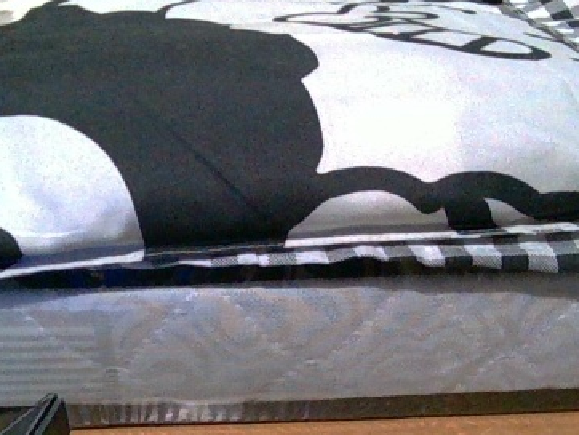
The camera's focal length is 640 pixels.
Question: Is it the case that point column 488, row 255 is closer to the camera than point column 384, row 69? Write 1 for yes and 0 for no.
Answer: 1

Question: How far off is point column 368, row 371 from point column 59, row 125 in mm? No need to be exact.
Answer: Roughly 149 millimetres

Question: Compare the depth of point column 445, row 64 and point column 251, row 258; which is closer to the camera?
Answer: Point column 251, row 258

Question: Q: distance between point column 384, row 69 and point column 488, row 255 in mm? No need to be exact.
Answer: Roughly 91 millimetres

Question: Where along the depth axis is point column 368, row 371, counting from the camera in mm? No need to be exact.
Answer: Roughly 250 millimetres

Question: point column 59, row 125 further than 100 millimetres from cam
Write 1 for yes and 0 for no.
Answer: 1

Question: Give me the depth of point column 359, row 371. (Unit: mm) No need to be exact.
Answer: Roughly 249 millimetres

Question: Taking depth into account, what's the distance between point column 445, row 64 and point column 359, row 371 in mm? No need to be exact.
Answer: Roughly 132 millimetres

